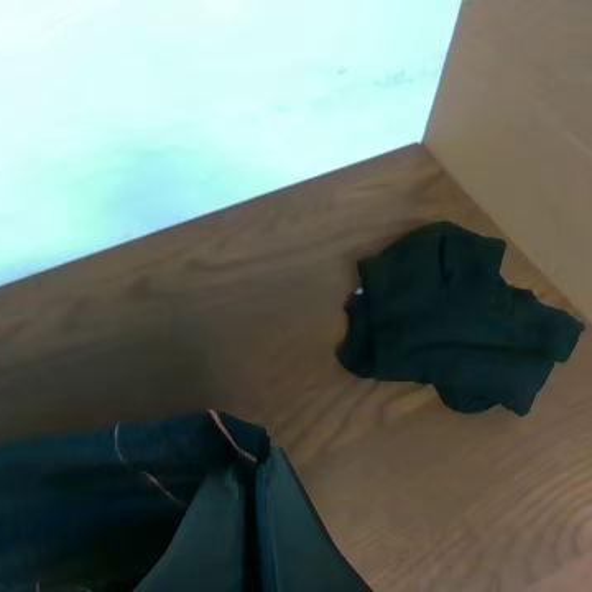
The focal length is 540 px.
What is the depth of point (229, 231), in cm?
70.5
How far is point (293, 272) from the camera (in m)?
0.663
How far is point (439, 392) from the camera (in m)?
0.560
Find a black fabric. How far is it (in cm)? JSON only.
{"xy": [454, 331], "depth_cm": 53.7}
